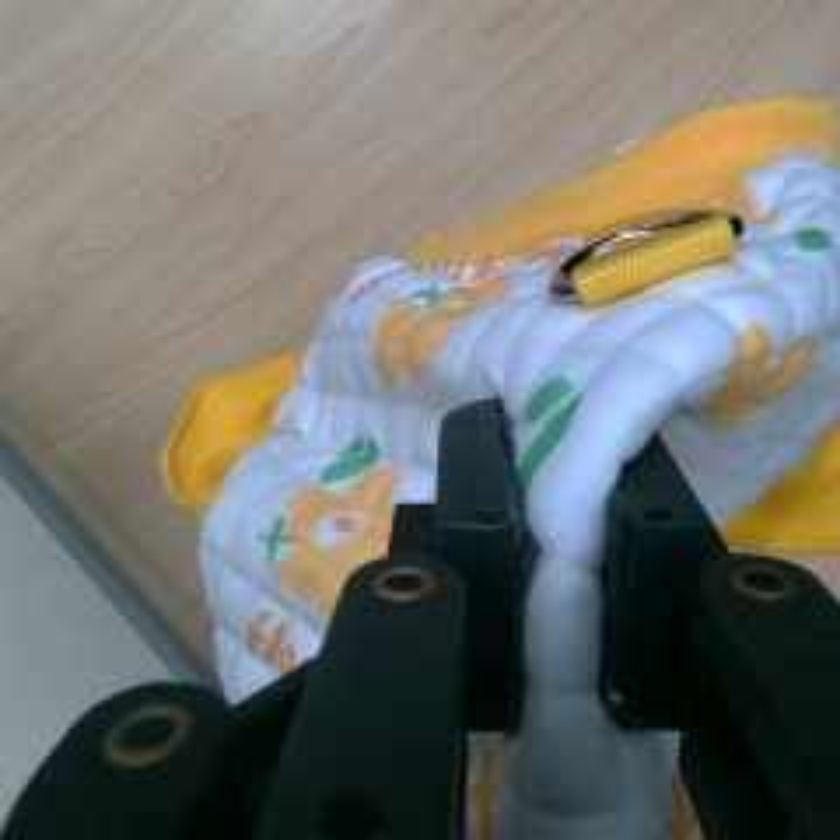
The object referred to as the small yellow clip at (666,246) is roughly 3 cm long.
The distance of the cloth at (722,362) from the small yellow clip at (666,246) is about 2 cm.
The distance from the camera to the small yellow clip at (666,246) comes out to 10 cm.
